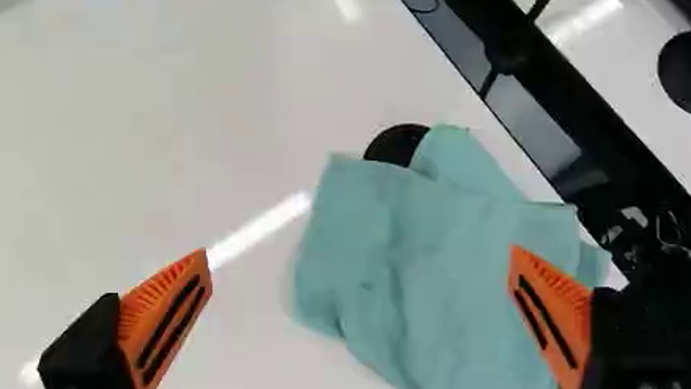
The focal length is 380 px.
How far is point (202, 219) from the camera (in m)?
0.331
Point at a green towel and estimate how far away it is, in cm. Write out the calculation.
Position in the image: (402, 266)
Endpoints: (380, 373), (514, 186)
Apparent size = √((514 − 380)² + (373 − 186)²) = 230 px
Real size ≈ 18.3 cm
Distance from the camera = focal length × real size ÷ apparent size = 380 × 18.3 ÷ 230 = 30.2 cm
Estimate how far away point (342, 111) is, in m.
0.351
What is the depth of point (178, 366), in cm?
30.5
